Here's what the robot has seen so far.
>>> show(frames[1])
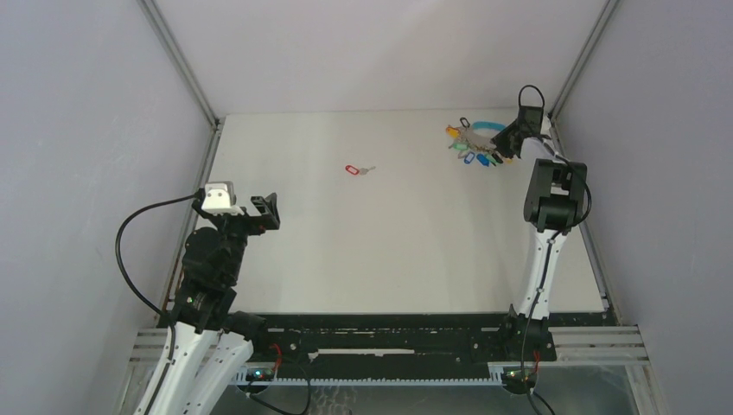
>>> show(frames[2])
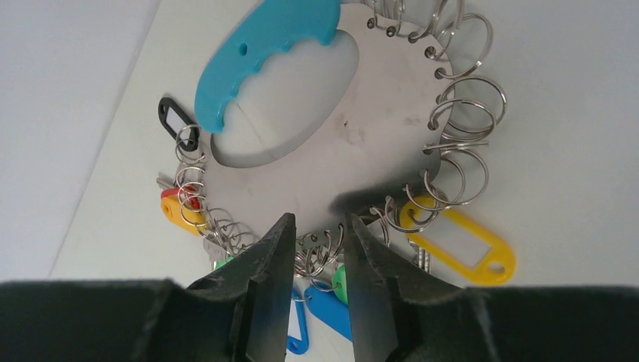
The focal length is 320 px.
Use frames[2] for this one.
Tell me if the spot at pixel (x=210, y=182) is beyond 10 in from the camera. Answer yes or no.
No
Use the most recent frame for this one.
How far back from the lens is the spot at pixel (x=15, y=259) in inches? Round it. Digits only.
15
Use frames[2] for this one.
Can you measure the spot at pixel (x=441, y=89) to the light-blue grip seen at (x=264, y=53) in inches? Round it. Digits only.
4
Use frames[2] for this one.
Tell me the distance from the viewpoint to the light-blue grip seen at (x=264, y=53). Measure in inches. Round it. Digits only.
7
